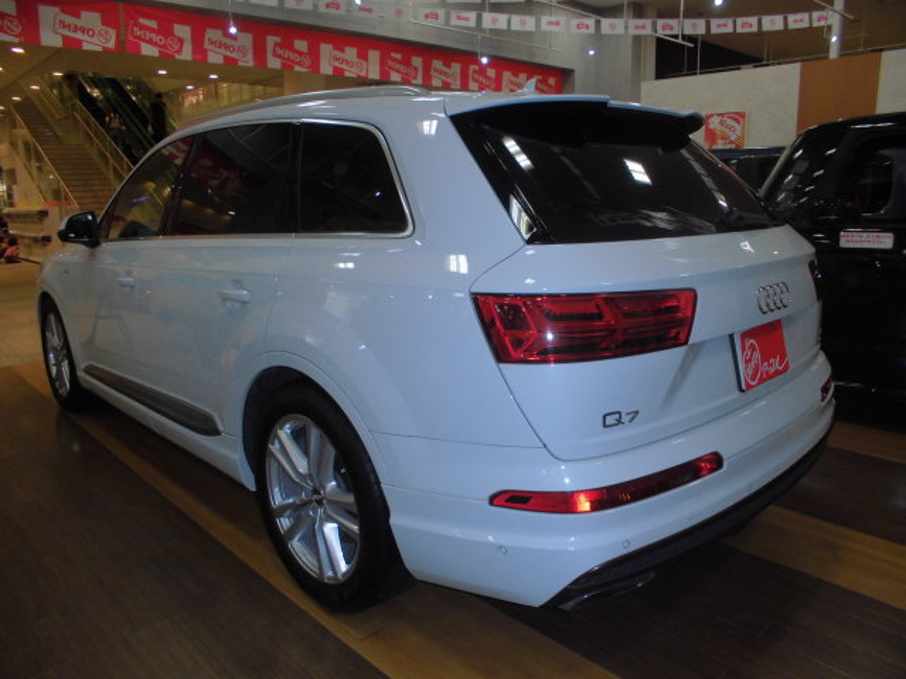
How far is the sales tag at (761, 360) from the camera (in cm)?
200.5
